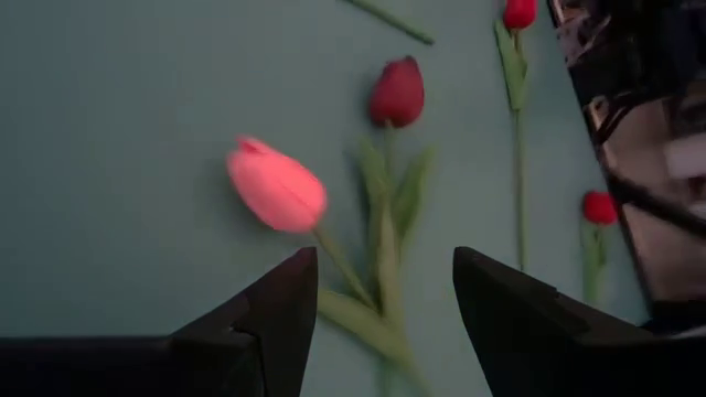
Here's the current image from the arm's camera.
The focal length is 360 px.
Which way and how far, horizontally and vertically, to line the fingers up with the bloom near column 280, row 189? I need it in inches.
Left 1.7 inches, up 0.3 inches
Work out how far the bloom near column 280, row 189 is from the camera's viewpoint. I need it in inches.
6.0 inches
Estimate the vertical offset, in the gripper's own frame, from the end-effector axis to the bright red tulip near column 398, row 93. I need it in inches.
Up 1.7 inches
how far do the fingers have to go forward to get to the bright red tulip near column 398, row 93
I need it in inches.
5.0 inches
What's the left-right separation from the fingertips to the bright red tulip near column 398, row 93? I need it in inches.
Right 0.6 inches
